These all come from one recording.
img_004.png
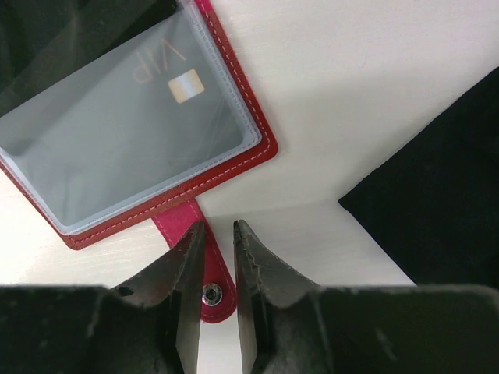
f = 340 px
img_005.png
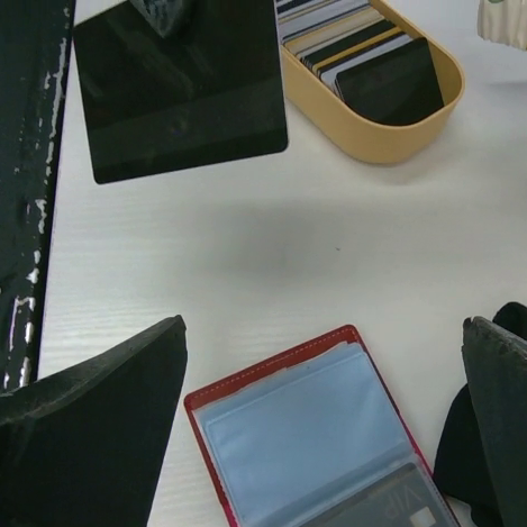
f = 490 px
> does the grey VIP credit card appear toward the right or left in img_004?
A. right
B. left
B
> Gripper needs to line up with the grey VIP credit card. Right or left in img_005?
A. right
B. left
A
